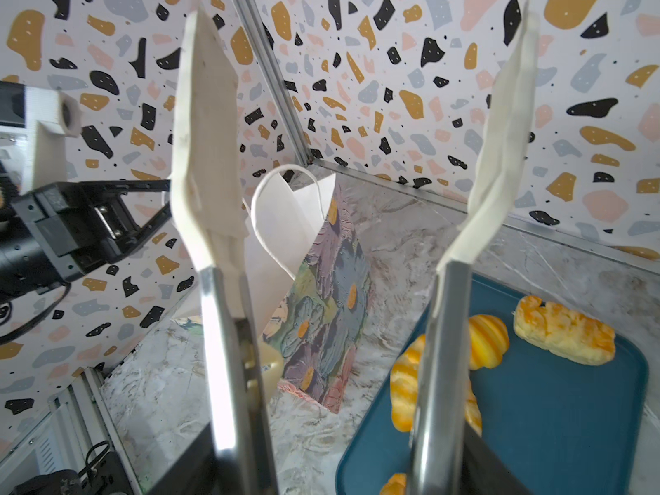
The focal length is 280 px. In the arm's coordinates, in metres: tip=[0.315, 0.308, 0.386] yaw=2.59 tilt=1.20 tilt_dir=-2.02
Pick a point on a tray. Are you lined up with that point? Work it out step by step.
Tray: pixel (562, 411)
Where the gripper would land if lowered straight down: (411, 480)
Error right in the picture ≈ 0.201 m
Error up in the picture ≈ 0.063 m
Picture right, in the arm's axes = (cos(yaw), sin(yaw)) = (cos(2.59), sin(2.59)) = (-0.852, 0.524)
Picture up, in the arm's axes = (-sin(yaw), cos(yaw)) = (-0.524, -0.852)
Move = error right · picture right + error up · picture up = 0.201 · (-0.852, 0.524) + 0.063 · (-0.524, -0.852) = (-0.204, 0.052) m
Target = tip + move = (0.315, 0.308) + (-0.204, 0.052) = (0.111, 0.360) m
Distance to move = √((-0.204)² + 0.052²) = 0.211 m
Lined up (within 0.02 m)? 0.211 ≥ 0.02, so no
